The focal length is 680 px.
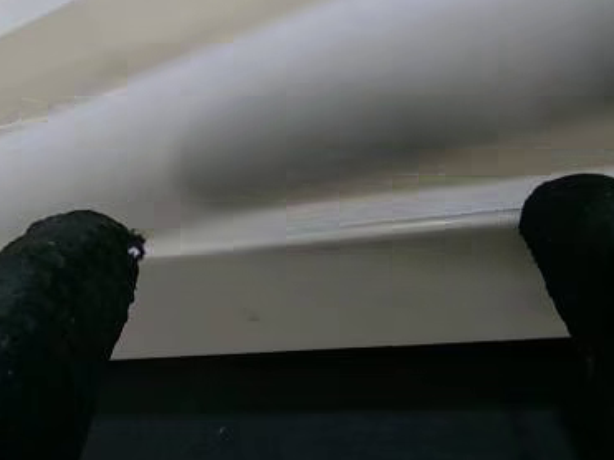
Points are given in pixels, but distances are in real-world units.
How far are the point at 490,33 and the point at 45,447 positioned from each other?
83 millimetres

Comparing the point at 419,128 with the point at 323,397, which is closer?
the point at 419,128

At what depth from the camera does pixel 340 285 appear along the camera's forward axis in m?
0.117

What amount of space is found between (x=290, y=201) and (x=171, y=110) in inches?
1.10

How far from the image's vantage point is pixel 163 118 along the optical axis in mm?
125

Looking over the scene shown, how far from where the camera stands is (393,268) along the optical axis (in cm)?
11.2

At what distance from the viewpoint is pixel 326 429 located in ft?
0.476

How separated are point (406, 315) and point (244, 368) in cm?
4.7

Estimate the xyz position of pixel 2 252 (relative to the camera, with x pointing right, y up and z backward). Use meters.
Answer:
(-0.037, -0.003, -0.083)

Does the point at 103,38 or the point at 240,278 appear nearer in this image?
the point at 240,278

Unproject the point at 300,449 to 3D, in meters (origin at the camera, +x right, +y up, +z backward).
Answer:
(-0.001, -0.045, -0.144)

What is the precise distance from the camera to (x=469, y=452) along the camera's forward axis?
133 mm

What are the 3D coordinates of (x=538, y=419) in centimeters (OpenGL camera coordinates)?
(4.4, -3.6, -13.2)

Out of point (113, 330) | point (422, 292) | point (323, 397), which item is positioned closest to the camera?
point (113, 330)

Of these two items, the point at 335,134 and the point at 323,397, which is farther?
the point at 323,397

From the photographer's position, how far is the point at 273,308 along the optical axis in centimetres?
12.4

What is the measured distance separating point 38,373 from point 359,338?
2.72 inches

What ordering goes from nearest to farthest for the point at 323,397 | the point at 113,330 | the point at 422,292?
1. the point at 113,330
2. the point at 422,292
3. the point at 323,397

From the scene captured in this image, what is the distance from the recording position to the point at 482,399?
0.452ft

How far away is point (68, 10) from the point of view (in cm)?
16.8

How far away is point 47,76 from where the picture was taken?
0.595 feet

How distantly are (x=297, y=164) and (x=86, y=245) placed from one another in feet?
0.147

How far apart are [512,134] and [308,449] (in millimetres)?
76
